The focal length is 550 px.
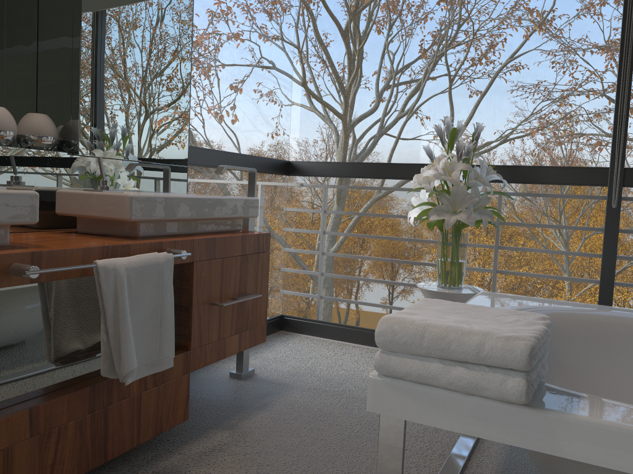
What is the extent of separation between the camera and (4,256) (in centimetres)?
130

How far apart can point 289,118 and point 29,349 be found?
15.5 ft

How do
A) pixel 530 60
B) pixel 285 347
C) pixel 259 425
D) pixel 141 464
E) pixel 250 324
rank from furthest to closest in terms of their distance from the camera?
1. pixel 530 60
2. pixel 285 347
3. pixel 250 324
4. pixel 259 425
5. pixel 141 464

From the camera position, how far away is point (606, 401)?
42.5 inches

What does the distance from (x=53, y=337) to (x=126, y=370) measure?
21cm

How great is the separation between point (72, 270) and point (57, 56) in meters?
0.98

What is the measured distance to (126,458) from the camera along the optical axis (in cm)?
177

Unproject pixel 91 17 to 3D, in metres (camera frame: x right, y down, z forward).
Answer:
(-0.82, -0.78, 2.00)

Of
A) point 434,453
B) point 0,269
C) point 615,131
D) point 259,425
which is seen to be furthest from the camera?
point 615,131

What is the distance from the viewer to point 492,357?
40.8 inches

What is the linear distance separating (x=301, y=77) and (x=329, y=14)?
3634 mm

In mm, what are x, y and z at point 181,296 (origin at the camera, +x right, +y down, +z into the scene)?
(-481, 232, 1953)

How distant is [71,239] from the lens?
168 cm

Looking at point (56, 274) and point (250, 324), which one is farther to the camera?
point (250, 324)

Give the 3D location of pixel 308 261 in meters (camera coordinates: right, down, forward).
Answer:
(-0.75, 2.89, 53.01)

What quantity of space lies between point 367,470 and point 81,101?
1.62m

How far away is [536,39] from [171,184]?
3.56 metres

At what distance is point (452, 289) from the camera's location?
2.50m

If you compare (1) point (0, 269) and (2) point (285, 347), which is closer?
(1) point (0, 269)

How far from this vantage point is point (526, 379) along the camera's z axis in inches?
40.2

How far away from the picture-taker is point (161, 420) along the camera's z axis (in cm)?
183

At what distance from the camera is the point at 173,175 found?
2475 mm

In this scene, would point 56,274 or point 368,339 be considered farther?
point 368,339
